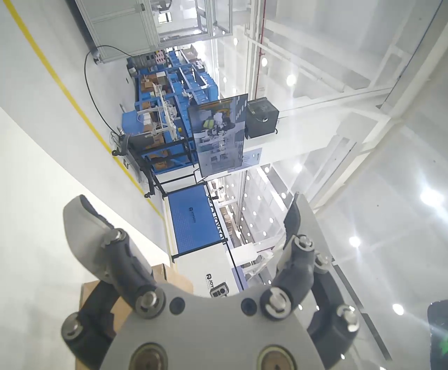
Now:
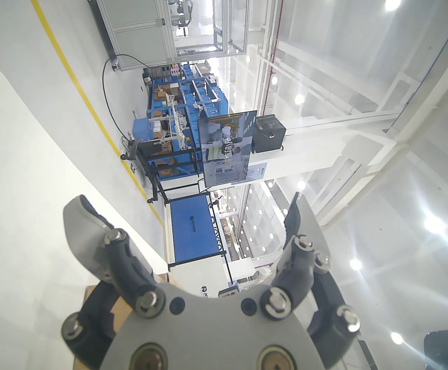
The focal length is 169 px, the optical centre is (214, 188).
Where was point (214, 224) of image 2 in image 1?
[214, 213]
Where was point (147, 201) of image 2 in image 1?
[145, 196]
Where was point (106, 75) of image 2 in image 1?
[88, 69]
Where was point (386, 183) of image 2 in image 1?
[381, 159]
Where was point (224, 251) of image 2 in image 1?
[225, 239]
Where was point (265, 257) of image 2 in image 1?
[266, 241]
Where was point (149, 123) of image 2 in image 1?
[139, 116]
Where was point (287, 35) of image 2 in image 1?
[274, 14]
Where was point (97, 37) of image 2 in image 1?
[75, 30]
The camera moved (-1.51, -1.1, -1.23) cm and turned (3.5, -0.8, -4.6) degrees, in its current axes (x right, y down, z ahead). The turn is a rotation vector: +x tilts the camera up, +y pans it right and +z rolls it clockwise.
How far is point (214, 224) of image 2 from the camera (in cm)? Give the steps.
In image 1: (214, 213)
Lens distortion: small
Without the rotation = (214, 213) rotated by (-3.5, 0.8, 4.6) degrees = (214, 224)
Shift in x = 214 - 214 = 0 px, too small to triangulate
Depth by eye ~ 366.6 cm
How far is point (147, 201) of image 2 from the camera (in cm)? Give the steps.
In image 1: (145, 196)
Lens distortion: small
Without the rotation = (145, 196) rotated by (-3.5, 0.8, 4.6) degrees = (147, 201)
Shift in x = 147 - 147 = 0 px, too small to triangulate
Depth by eye ~ 276.3 cm
